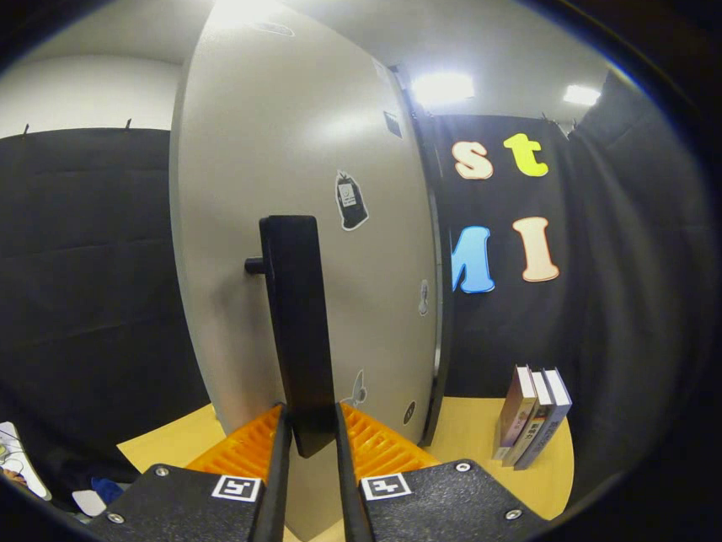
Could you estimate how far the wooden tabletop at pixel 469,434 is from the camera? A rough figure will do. 0.50 m
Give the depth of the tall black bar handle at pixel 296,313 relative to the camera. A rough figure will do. 0.12 m
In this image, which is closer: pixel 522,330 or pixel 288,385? pixel 288,385
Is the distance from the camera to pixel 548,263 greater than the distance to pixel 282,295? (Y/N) Y
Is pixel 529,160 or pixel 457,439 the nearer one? pixel 457,439
